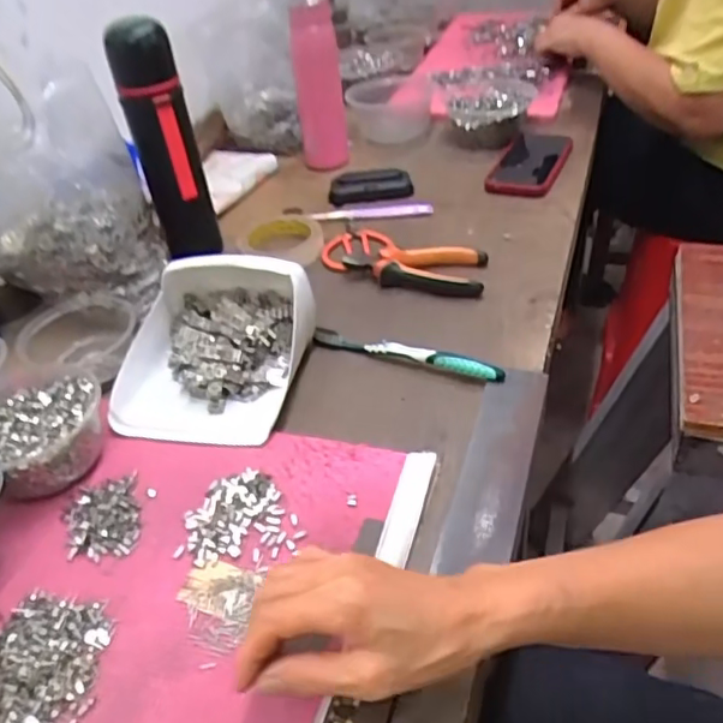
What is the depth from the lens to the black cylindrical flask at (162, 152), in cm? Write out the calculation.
Edge pixels: (129, 17), (193, 256)
True size across the view ~ 26.8 cm
Size in the image = sqrt((193 - 129)**2 + (256 - 17)**2) = 247 px
Focal length ~ 680 px
Distance = focal length * true size / size in the image = 680 * 26.8 / 247 = 73.8 cm
